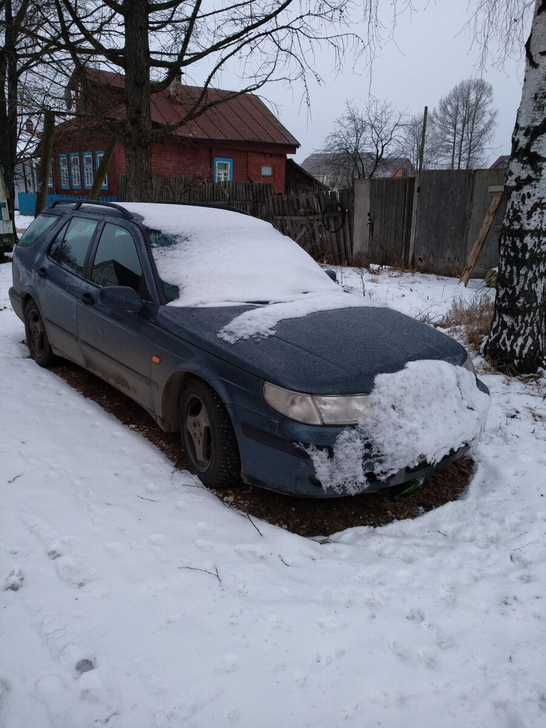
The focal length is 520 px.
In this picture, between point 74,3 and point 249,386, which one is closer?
point 249,386

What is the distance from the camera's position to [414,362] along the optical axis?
9.53 feet

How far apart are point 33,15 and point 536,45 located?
6771 millimetres

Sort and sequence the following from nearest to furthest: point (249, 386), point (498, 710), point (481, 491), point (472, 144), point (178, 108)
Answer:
point (498, 710) < point (249, 386) < point (481, 491) < point (178, 108) < point (472, 144)

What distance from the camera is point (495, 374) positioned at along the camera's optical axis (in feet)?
16.4

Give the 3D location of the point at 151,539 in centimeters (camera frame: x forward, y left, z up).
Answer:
(266, 63, -90)

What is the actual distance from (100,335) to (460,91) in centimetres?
6471

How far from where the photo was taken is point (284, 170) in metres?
27.5

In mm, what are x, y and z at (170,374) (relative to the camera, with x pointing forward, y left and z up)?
(3221, 642, -63)

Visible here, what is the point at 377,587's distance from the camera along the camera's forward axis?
2.42 metres

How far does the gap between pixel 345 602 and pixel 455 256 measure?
347 inches

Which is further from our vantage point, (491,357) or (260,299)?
(491,357)

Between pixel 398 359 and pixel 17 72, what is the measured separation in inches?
458

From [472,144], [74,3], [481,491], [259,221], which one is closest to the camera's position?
[481,491]

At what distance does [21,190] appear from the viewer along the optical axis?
4366 centimetres

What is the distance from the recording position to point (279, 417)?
2615 millimetres

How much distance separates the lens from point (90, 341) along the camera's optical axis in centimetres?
408

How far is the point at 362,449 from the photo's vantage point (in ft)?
8.50

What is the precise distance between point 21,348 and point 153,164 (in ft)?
63.2

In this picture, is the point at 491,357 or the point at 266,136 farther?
the point at 266,136

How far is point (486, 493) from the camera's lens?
3.25 metres

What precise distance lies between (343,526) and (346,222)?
9.32m

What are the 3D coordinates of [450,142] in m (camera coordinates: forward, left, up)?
(56.59, -19.48, 24.34)
